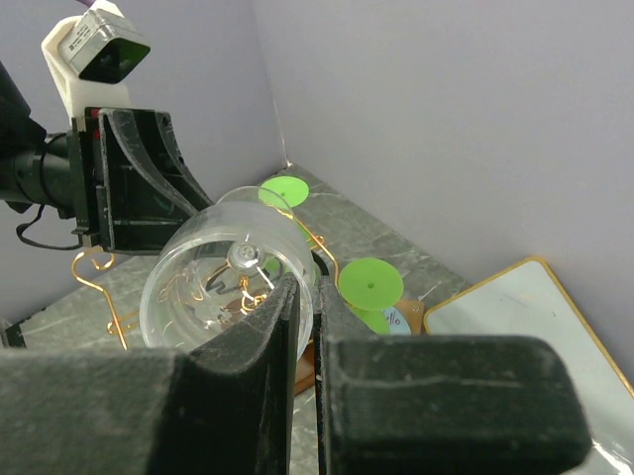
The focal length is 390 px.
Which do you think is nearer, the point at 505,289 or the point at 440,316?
the point at 505,289

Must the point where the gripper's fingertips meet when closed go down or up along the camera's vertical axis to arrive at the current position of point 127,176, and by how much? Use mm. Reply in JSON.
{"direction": "up", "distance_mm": 57}

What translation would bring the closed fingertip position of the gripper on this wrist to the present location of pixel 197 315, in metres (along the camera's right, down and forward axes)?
(-0.056, 0.021, 0.032)

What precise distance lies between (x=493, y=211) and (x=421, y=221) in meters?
0.173

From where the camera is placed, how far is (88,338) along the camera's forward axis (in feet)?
2.389

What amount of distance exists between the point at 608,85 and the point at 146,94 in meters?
0.722

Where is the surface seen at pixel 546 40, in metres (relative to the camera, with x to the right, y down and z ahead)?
(0.243, -0.213, 0.421)

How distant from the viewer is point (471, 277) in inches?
28.95

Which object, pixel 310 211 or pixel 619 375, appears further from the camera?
pixel 310 211

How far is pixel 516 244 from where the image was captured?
0.609 metres

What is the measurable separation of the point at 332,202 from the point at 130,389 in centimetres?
89.6

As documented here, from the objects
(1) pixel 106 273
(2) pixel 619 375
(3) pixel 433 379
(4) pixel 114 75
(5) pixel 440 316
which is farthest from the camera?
(1) pixel 106 273

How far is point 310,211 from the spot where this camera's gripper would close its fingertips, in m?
0.762

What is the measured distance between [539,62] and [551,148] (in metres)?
0.106

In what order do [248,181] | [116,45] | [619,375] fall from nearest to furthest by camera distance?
[116,45] < [619,375] < [248,181]

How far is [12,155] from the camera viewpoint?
0.922ft

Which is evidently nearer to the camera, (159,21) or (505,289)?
(505,289)

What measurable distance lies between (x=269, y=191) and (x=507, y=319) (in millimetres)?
400

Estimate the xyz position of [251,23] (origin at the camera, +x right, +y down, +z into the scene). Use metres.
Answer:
(-0.150, -0.434, 0.793)

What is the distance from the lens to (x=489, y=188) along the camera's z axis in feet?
1.937

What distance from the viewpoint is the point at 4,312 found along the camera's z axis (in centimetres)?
77.2

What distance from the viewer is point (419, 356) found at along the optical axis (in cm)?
3.4

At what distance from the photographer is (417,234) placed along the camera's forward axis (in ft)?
2.600

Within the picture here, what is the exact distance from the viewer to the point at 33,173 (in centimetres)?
27.9

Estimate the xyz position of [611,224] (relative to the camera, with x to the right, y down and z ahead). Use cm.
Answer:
(35.1, -1.3, 47.1)

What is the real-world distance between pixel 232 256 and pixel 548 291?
52.8 cm

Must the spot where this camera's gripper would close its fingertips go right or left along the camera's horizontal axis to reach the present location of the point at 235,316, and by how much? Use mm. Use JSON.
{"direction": "left", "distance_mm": 40}
